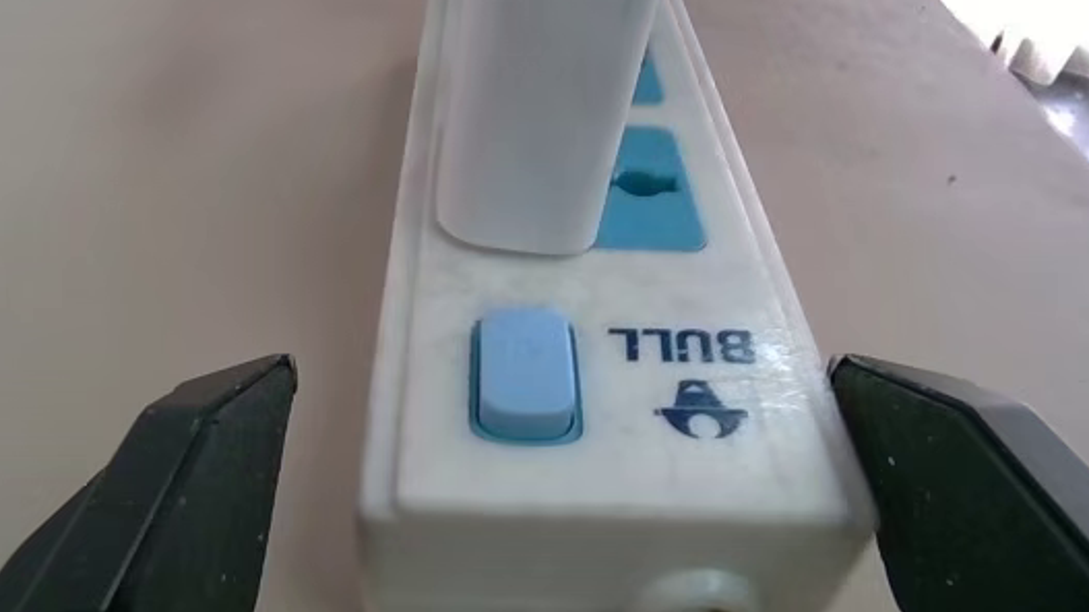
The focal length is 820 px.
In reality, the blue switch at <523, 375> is 1.2 cm wide.
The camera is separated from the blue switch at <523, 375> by 9.6 cm.
